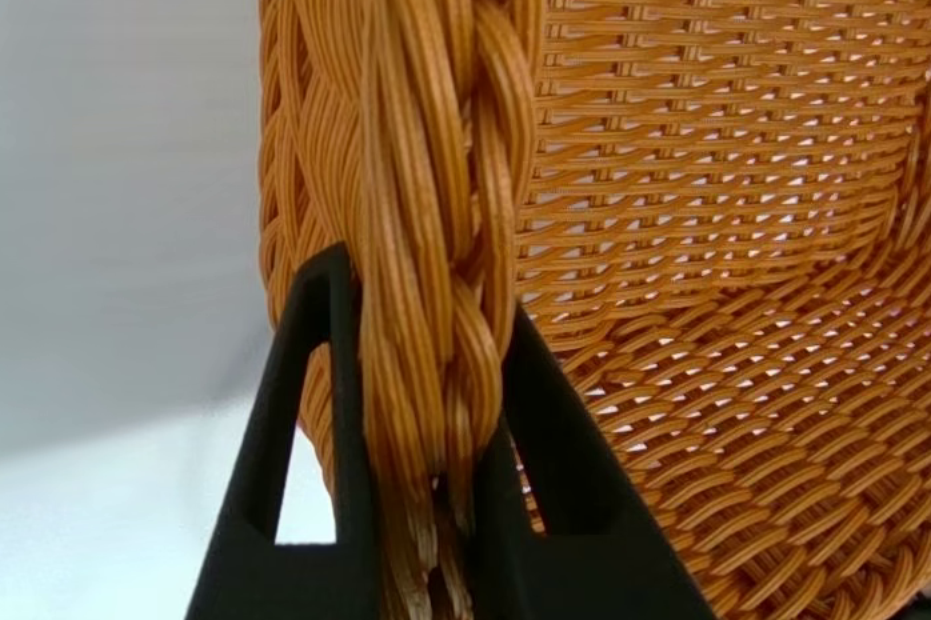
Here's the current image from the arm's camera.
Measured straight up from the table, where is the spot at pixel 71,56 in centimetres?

Relative to the table, the height of the spot at pixel 71,56 is 0.0cm.

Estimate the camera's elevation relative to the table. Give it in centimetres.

The camera is 22.8cm above the table.

